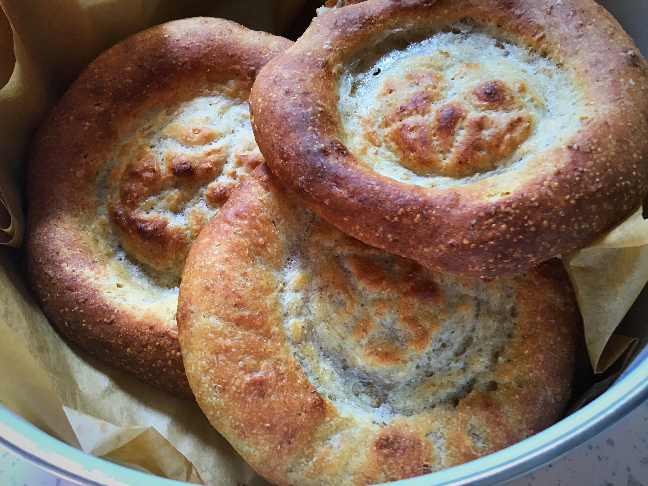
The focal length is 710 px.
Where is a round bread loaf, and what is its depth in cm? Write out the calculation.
Position in the image: (140, 184)
Edges: (86, 347), (195, 18)
Apparent size = sqrt((195 - 86)**2 + (347 - 18)**2) = 347 px
Physical size ~ 12.5 cm
Distance from the camera = focal length * physical size / apparent size = 710 * 12.5 / 347 = 25.6 cm
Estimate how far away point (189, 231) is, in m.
0.25
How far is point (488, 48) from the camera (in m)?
0.24
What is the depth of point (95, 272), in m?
0.25
